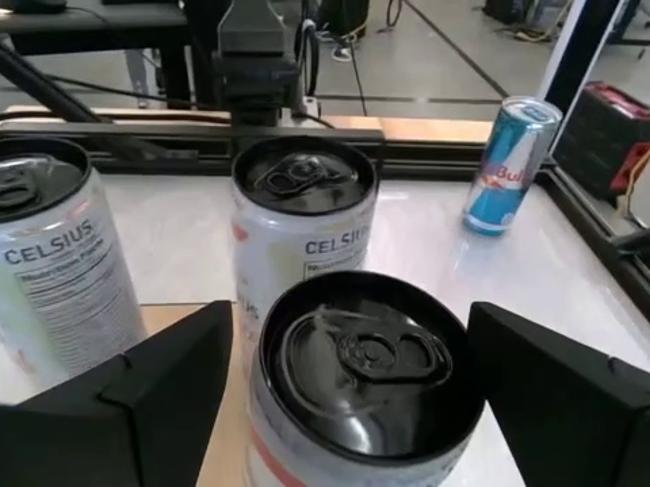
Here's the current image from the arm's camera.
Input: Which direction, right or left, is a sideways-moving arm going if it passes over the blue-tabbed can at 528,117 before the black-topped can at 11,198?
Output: Left
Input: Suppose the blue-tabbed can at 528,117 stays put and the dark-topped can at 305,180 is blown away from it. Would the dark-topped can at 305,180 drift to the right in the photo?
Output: No
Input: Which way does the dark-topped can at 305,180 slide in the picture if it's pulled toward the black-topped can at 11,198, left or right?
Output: Left
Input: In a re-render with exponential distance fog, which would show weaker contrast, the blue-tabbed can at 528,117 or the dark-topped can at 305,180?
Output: The blue-tabbed can
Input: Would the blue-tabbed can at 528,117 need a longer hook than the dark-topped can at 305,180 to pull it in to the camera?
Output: Yes
